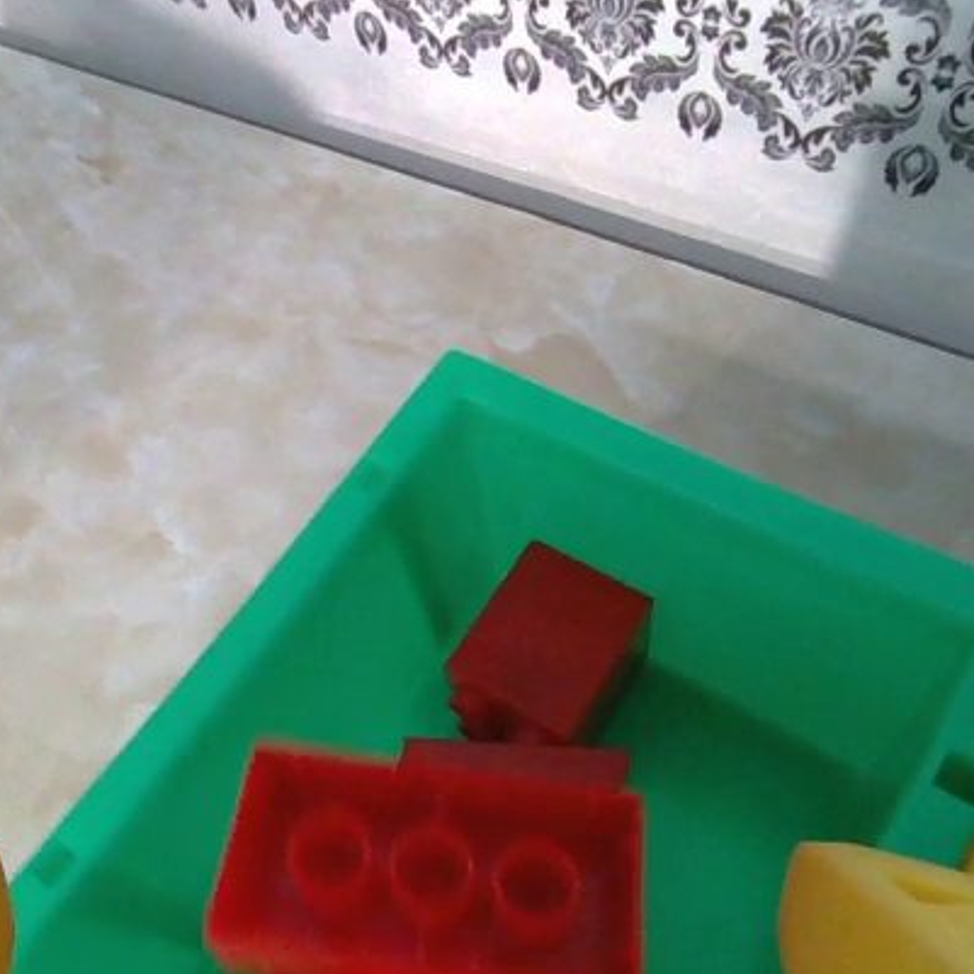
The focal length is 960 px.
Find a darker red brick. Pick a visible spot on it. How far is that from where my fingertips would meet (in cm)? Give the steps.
Where the fingertips would meet: pixel (398, 893), depth ≈ 9.3 cm
Darker red brick: pixel (550, 644), depth ≈ 20.9 cm
Ahead = object depth - fingertip depth = 20.9 - 9.3 = 11.6 cm
Right of the fingertips ≈ 3.4 cm
Down from the fingertips ≈ -1.1 cm
Distance = √(ahead² + right² + down²) = √(11.6² + 3.4² + (-1.1)²) = 12.1 cm
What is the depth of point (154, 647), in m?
0.268
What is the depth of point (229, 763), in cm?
17.8
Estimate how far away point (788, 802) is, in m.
0.214
